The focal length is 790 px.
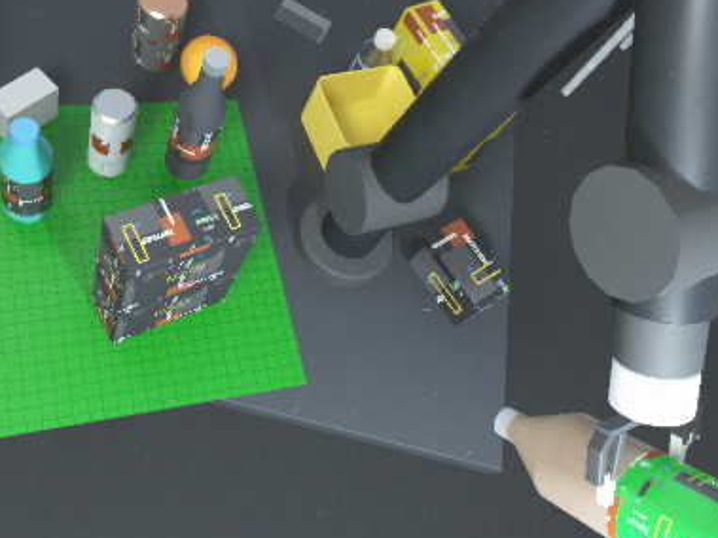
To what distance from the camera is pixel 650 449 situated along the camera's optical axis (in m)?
0.702

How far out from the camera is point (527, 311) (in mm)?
2218

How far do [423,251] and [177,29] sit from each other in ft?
1.494

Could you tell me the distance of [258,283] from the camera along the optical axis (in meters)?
1.040

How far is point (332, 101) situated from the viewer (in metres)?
1.190

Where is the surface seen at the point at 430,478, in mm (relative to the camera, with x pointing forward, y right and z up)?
(1921, 169, -498)

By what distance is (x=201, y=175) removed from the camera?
107.3 cm

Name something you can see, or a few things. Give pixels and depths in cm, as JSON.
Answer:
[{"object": "block", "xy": [23, 101], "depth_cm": 95.8}, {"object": "can", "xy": [110, 131], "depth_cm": 92.7}, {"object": "bin", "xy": [355, 108], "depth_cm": 121.6}]

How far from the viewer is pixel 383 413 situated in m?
1.030

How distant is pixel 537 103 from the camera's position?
2570mm

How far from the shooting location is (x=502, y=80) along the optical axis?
2.275 feet

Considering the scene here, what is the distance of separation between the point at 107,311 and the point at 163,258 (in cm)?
17.4

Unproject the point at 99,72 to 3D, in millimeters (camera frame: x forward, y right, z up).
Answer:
(1088, -369, 279)
